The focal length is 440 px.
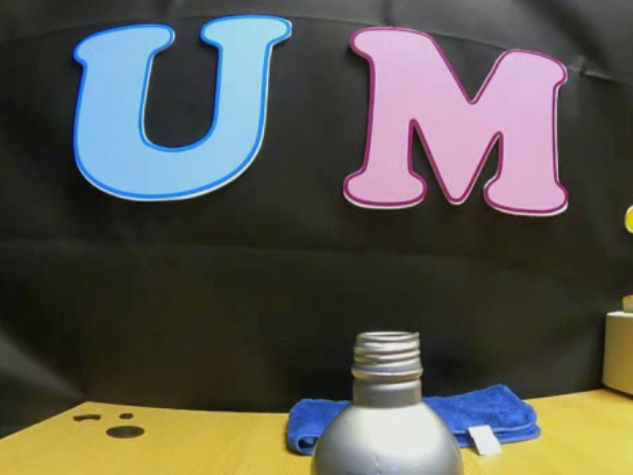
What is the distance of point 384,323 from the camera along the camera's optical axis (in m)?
0.523

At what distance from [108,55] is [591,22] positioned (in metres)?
0.792

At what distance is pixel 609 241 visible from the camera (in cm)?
56.4

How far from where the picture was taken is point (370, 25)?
1.751 ft

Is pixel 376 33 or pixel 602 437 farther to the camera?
pixel 376 33

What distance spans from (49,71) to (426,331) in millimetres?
703

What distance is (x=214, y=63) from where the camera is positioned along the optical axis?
52.5 cm

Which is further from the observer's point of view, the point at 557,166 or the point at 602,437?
the point at 557,166

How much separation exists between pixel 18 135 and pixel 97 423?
0.474 meters

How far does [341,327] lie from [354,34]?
17.23 inches

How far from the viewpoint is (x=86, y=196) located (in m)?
0.518

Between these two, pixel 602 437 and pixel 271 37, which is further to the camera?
pixel 271 37

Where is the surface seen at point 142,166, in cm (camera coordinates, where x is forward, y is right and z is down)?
(51.0, -21.8, -10.4)

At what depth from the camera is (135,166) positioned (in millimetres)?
510

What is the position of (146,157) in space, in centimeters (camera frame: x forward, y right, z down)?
(51.1, -21.4, -11.8)

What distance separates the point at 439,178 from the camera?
0.514 m

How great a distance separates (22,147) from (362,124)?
0.488 metres

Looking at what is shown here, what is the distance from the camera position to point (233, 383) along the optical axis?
512 mm

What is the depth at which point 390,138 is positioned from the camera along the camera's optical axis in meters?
0.511

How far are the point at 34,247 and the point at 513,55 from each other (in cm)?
73.7

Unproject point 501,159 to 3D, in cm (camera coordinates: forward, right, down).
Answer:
(52.7, 23.9, -12.1)
